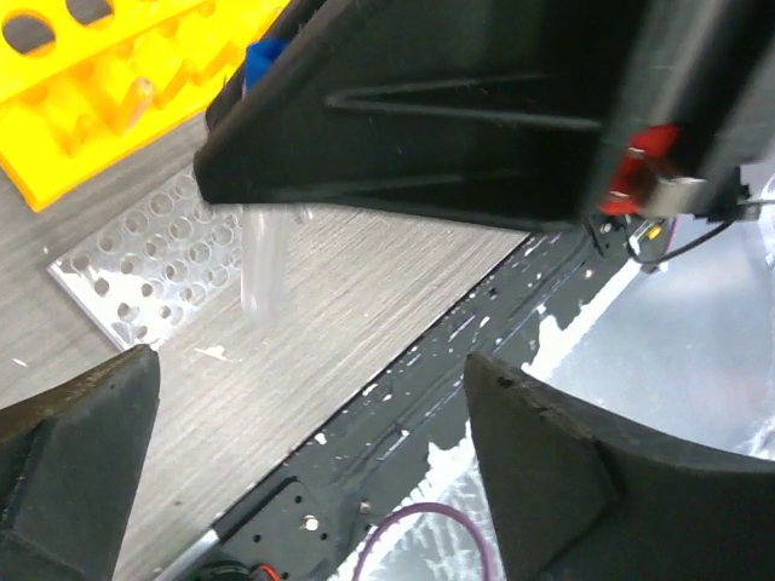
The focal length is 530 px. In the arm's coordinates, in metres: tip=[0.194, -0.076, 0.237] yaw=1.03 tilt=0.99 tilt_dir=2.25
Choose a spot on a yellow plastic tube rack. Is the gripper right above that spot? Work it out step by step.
Yellow plastic tube rack: pixel (63, 105)
Spot straight below the gripper: (159, 329)
Gap right in the picture ≈ -0.060 m
Gap up in the picture ≈ 0.135 m
Picture right, in the arm's axes = (cos(yaw), sin(yaw)) = (cos(1.03), sin(1.03)) = (0.515, 0.857)
Picture up, in the arm's axes = (-sin(yaw), cos(yaw)) = (-0.857, 0.515)
Move = gap right × picture right + gap up × picture up = -0.060 × (0.515, 0.857) + 0.135 × (-0.857, 0.515) = (-0.147, 0.018) m
New position = tip + move = (0.194, -0.076) + (-0.147, 0.018) = (0.047, -0.058) m
Distance to move = √((-0.147)² + 0.018²) = 0.148 m
Lined up (within 0.02 m)? 0.148 ≥ 0.02, so no
